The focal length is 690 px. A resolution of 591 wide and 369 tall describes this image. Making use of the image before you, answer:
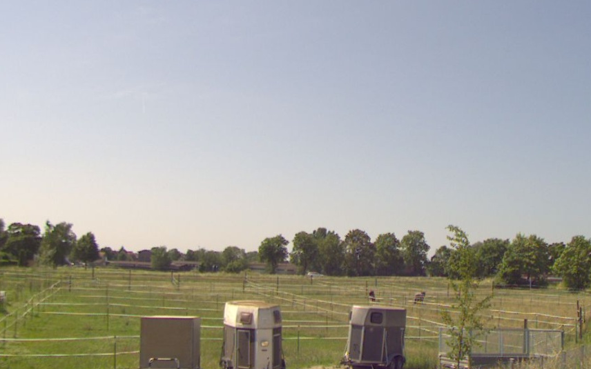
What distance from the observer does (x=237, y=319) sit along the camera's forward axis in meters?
24.6

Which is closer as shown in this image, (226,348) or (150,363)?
(150,363)

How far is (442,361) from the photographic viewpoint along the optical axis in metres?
25.3

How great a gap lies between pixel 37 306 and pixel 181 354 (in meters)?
36.0

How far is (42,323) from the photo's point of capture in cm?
4134

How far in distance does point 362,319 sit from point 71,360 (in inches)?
477

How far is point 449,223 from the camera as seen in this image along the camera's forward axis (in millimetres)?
15402

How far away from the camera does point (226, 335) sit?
26.4m

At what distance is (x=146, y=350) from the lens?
21.2 meters

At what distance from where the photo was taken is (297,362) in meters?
30.7

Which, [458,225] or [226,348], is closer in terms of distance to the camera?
[458,225]

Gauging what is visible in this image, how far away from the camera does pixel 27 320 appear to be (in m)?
43.2

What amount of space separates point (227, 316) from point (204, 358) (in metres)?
2.48

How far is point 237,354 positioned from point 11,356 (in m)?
10.1

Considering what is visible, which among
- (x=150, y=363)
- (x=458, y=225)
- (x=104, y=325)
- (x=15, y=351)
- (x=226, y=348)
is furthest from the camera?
(x=104, y=325)

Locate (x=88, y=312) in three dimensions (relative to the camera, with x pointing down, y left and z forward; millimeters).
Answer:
(8644, 14419, 48351)

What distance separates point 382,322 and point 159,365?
1071cm

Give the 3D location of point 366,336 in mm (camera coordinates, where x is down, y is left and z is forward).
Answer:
(6075, -2960, 27944)

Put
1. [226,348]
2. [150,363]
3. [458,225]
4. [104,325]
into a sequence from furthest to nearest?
[104,325]
[226,348]
[150,363]
[458,225]

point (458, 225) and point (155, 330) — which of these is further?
point (155, 330)

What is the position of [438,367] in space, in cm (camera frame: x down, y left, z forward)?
(639, -525, 2421)

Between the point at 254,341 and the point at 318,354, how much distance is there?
26.1ft

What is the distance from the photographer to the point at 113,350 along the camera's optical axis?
29092 mm
